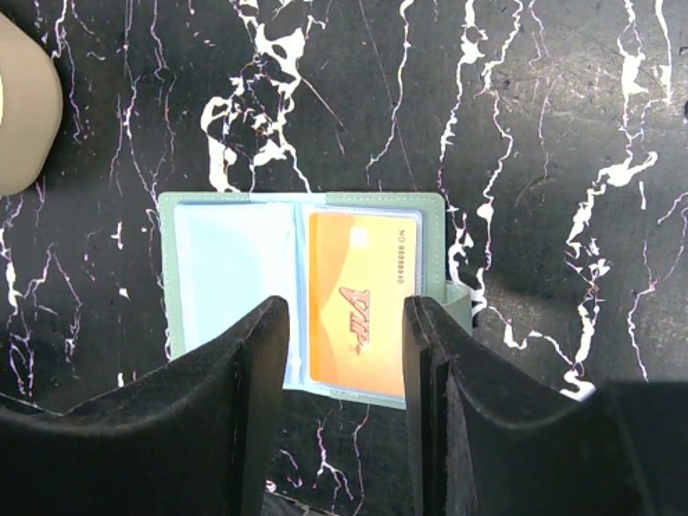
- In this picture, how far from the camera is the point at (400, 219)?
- Roughly 246 mm.
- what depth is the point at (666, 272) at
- Roughly 213 mm.
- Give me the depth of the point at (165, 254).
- Roughly 307 mm.
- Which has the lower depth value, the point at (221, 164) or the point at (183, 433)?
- The point at (183, 433).
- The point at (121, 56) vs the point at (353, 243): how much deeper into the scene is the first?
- Roughly 47 mm.
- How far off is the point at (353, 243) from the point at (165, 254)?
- Roughly 114 mm.
